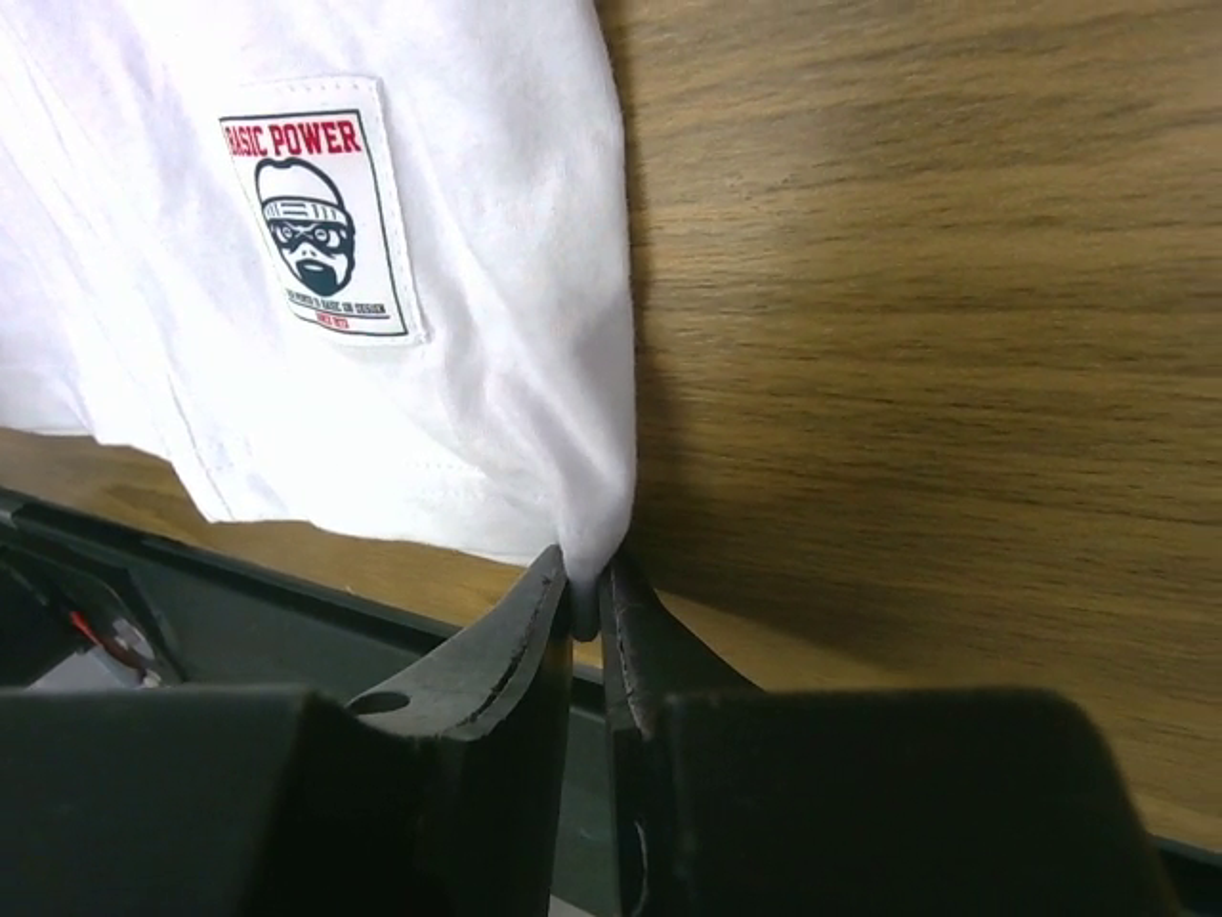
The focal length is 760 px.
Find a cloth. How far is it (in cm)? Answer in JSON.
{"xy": [316, 234], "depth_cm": 12.6}
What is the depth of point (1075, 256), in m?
0.08
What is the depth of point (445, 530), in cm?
15.9
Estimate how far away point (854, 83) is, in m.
0.08
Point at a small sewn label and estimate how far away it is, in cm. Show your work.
Pixel: (308, 144)
Edges: (295, 81), (341, 338)
Apparent span = sqrt((341 - 295)^2 + (338 - 81)^2) = 261 px
Actual span: about 4.2 cm
Depth = focal length * actual span / apparent span = 760 * 4.2 / 261 = 12.2 cm
